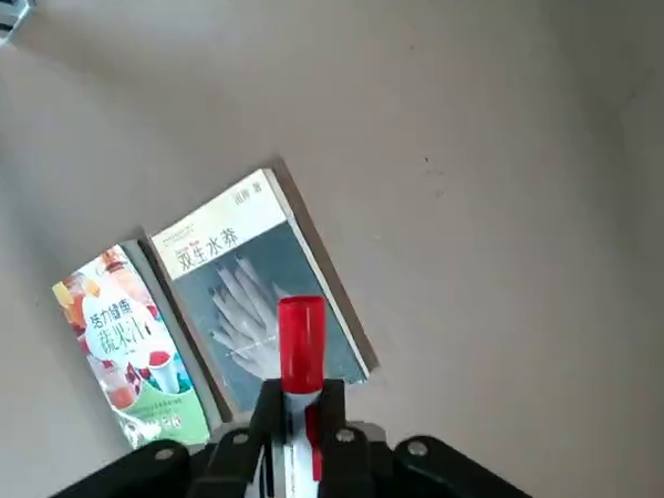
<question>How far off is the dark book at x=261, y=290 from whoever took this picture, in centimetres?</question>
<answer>41.1 centimetres</answer>
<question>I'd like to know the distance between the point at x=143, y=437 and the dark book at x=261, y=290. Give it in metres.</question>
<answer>0.299 metres</answer>
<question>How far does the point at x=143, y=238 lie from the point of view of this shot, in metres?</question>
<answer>0.474 metres</answer>
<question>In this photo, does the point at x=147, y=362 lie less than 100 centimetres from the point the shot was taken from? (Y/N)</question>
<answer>Y</answer>
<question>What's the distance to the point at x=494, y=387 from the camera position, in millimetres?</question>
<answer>348 millimetres</answer>
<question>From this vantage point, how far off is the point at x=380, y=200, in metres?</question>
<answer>0.352 metres</answer>
